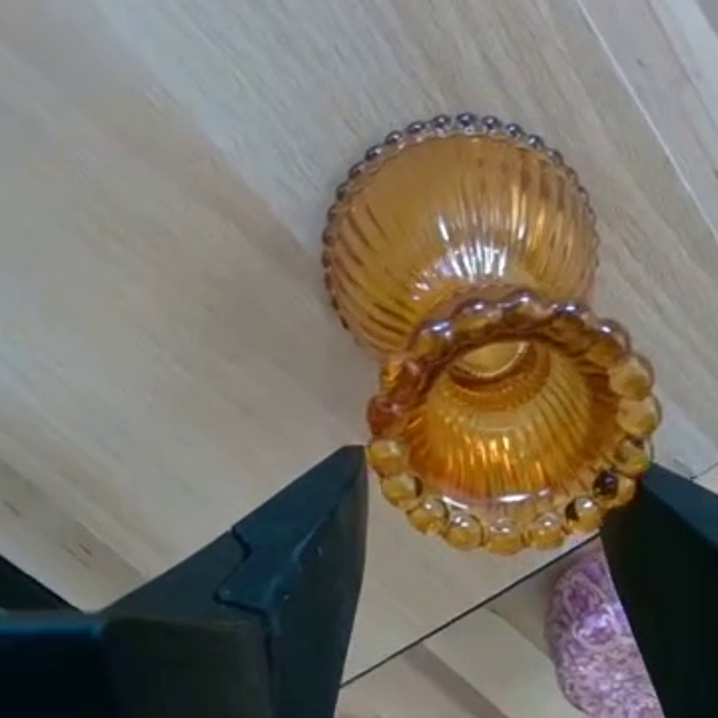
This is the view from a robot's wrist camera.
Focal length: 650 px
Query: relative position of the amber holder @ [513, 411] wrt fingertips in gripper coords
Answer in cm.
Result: 0.2 centimetres right, then 1.3 centimetres up, then 0.5 centimetres back
